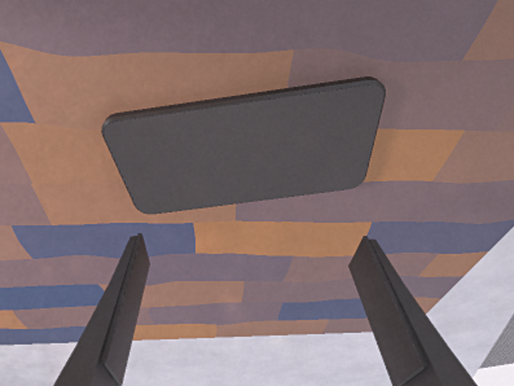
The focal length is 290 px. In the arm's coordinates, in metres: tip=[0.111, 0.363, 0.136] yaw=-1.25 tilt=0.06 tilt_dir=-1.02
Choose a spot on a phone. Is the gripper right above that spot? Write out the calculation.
Phone: pixel (247, 145)
Where the gripper would land: (233, 132)
Error right in the picture ~ 0.009 m
Error up in the picture ~ -0.008 m
Picture right, in the arm's axes = (cos(yaw), sin(yaw)) = (cos(-1.25), sin(-1.25)) = (0.315, -0.949)
Picture up, in the arm's axes = (-sin(yaw), cos(yaw)) = (0.949, 0.315)
Move = error right * picture right + error up * picture up = 0.009 * (0.315, -0.949) + (-0.008) * (0.949, 0.315) = (-0.005, -0.011) m
New position = tip + move = (0.111, 0.363) + (-0.005, -0.011) = (0.106, 0.352) m
Length of the move = sqrt((-0.005)**2 + (-0.011)**2) = 0.012 m
Lined up (within 0.02 m)? 0.012 < 0.02, so yes
